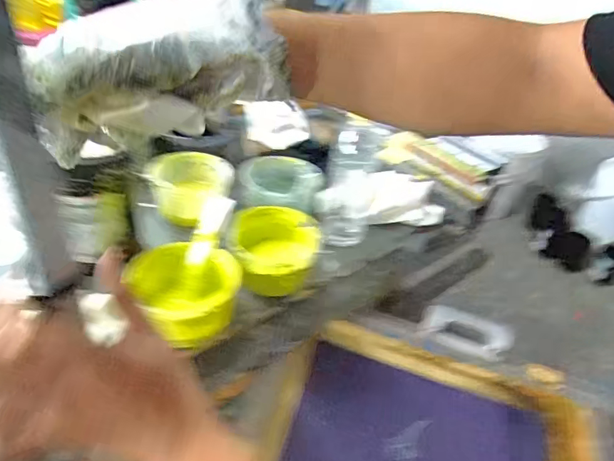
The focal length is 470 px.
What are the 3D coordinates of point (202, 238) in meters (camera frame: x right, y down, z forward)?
(-0.128, 0.010, 0.566)

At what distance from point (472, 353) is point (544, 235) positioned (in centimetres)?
163.5

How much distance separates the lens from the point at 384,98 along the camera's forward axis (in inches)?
13.44

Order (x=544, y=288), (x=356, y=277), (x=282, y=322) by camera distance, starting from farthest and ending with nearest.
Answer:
(x=544, y=288) > (x=356, y=277) > (x=282, y=322)

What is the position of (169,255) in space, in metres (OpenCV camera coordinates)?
(-0.167, 0.031, 0.561)

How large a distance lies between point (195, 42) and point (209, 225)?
0.996ft

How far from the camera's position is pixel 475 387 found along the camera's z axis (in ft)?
2.27

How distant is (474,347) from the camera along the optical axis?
2.335 ft

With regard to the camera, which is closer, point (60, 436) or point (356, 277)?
point (60, 436)

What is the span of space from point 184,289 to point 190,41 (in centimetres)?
34.1

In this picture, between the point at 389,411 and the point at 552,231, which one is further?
the point at 552,231

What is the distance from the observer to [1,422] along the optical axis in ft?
0.83

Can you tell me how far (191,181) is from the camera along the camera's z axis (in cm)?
75.7

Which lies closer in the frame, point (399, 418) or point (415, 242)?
point (399, 418)

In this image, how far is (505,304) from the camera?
1.96 metres

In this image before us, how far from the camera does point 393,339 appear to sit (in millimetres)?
714

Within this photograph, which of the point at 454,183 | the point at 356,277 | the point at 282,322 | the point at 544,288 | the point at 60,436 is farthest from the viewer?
the point at 544,288

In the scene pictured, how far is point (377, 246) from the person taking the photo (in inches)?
28.49

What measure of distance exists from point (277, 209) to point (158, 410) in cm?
39.6

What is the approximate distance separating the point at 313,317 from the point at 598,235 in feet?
6.11

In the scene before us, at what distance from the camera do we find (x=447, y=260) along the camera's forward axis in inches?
33.67

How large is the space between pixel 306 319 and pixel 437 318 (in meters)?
0.20

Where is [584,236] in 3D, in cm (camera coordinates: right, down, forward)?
(119.7, 2.6, 208.1)
